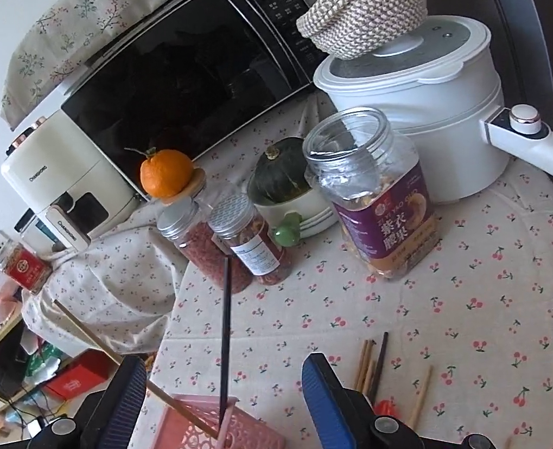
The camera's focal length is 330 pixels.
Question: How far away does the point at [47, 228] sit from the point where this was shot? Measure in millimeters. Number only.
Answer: 696

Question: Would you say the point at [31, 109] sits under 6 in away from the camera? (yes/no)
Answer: no

